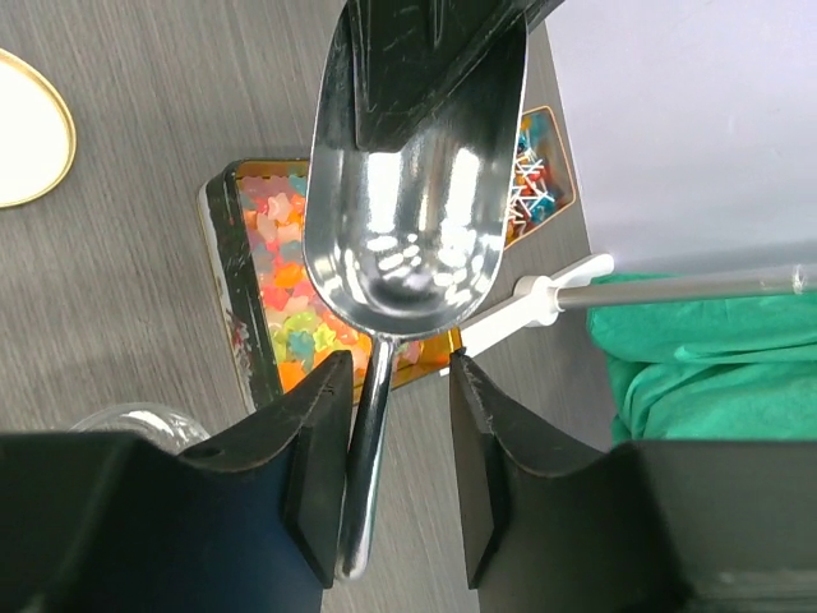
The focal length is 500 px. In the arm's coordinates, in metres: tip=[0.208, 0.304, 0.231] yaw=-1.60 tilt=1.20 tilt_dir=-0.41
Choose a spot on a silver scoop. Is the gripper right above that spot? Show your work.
Silver scoop: at (404, 229)
Where the gripper would land: (163, 378)
Offset right in the picture ≈ -0.003 m
Offset up in the picture ≈ 0.042 m
Picture right, in the arm's axes = (cos(yaw), sin(yaw)) = (cos(-1.60), sin(-1.60)) = (-0.029, -1.000)
Picture up, in the arm's axes = (-sin(yaw), cos(yaw)) = (1.000, -0.029)
Move = offset right × picture right + offset up × picture up = -0.003 × (-0.029, -1.000) + 0.042 × (1.000, -0.029) = (0.042, 0.002) m
Goal = tip + move = (0.208, 0.304) + (0.042, 0.002) = (0.250, 0.306) m
Distance to move = √(0.042² + 0.002²) = 0.042 m
Lined up (within 0.02 m)? 0.042 ≥ 0.02, so no
